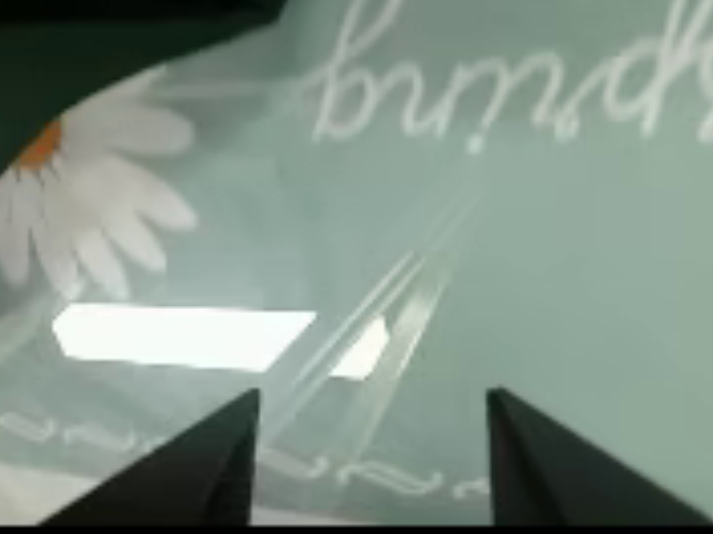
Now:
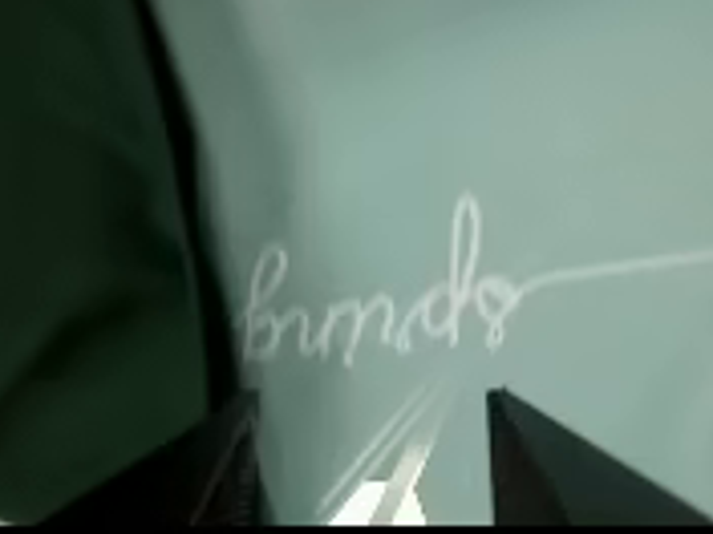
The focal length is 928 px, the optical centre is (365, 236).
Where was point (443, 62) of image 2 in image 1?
out of view
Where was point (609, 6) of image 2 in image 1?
out of view
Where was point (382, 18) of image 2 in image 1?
out of view
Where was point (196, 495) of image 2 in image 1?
on the gripper
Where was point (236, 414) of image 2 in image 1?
on the gripper
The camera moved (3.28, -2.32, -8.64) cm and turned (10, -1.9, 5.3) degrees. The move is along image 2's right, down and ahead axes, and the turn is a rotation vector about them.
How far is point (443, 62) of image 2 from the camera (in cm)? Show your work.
Match in image 1: out of view, so can't triangulate
Depth ≈ 26.0 cm
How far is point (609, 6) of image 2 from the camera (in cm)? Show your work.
Match in image 1: out of view, so can't triangulate
Depth ≈ 23.7 cm
